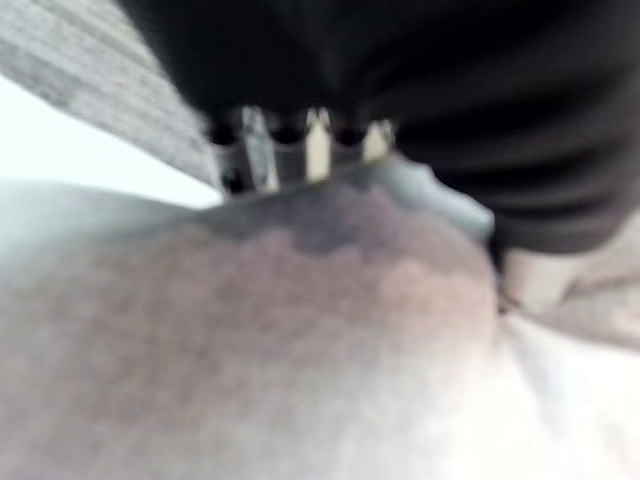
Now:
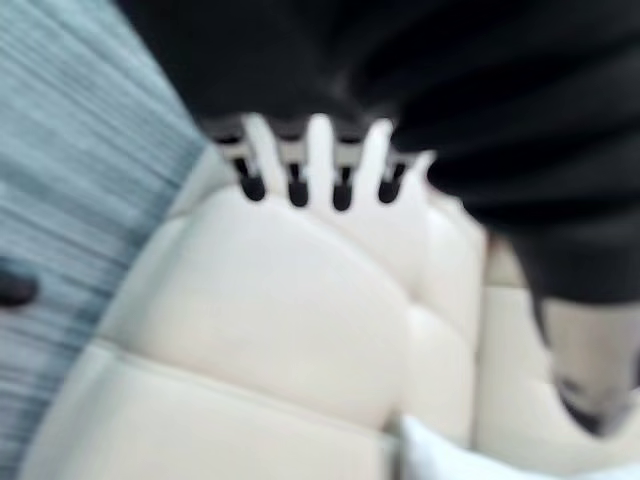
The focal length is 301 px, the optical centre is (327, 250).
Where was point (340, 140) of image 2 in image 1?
on the gripper
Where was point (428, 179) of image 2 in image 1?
on the gripper
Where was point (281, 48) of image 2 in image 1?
on the gripper
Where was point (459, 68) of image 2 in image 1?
on the gripper
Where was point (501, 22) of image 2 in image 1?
on the gripper
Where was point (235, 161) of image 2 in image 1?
on the gripper
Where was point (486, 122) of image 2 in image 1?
on the gripper
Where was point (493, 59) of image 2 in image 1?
on the gripper
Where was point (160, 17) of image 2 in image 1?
on the gripper
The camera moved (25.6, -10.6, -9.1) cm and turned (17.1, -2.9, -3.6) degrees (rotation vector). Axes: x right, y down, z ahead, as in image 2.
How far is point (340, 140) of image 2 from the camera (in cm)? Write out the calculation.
Match in image 1: it moves with the camera, so can't triangulate
Depth ≈ 11.0 cm
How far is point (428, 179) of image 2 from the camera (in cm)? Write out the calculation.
Match in image 1: it moves with the camera, so can't triangulate
Depth ≈ 9.3 cm
